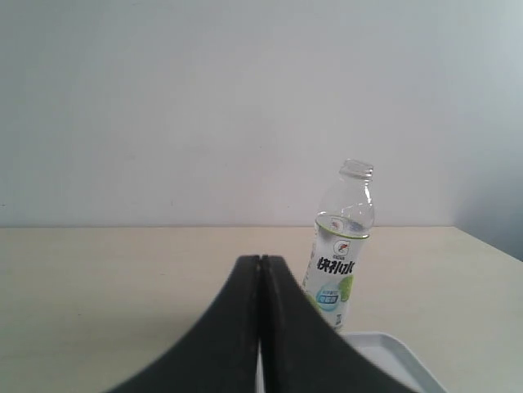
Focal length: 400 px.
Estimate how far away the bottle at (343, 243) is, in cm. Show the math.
Real size: about 5.5 cm
Opposite edges: (316, 235), (360, 248)
Size in the image = sqrt((360 - 316)^2 + (248 - 235)^2) = 46 px
Distance from the camera = focal length * real size / size in the image = 400 * 5.5 / 46 = 47.8 cm
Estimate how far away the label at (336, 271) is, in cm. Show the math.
Real size: about 5.6 cm
Opposite edges: (309, 264), (353, 276)
Size in the image = sqrt((353 - 309)^2 + (276 - 264)^2) = 46 px
Distance from the camera = focal length * real size / size in the image = 400 * 5.6 / 46 = 48.7 cm
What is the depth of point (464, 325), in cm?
61.7
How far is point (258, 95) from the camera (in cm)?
70.1
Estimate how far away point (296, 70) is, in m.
0.708
